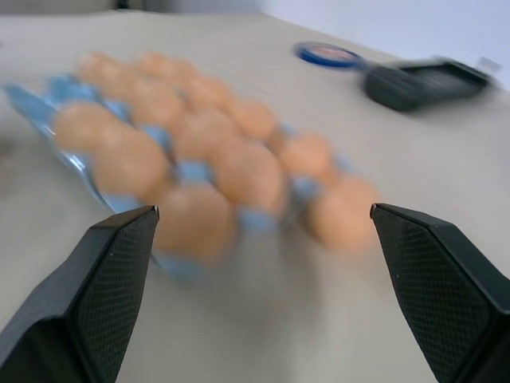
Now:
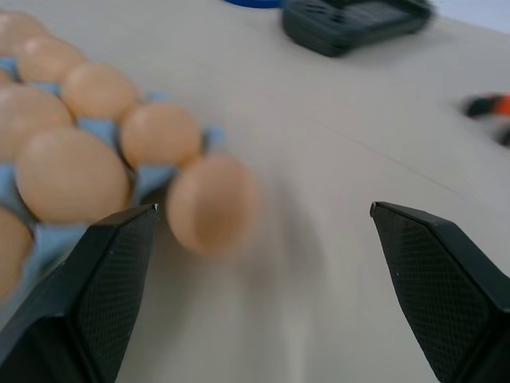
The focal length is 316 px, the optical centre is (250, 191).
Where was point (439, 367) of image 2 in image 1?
on the gripper
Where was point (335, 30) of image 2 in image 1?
[406, 90]
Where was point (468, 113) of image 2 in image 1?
out of view
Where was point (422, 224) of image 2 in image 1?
on the gripper
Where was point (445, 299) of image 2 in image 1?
on the gripper
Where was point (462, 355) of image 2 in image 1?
on the gripper
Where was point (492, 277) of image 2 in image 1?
on the gripper
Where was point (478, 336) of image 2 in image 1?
on the gripper
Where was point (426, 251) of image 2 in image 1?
on the gripper
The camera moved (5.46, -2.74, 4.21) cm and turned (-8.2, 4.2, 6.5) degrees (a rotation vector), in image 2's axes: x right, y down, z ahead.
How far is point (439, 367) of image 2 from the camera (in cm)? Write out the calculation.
Match in image 1: it moves with the camera, so can't triangulate
Depth by eye ≈ 6.7 cm
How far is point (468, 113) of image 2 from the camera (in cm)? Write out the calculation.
Match in image 1: out of view, so can't triangulate
Depth by eye ≈ 26.5 cm
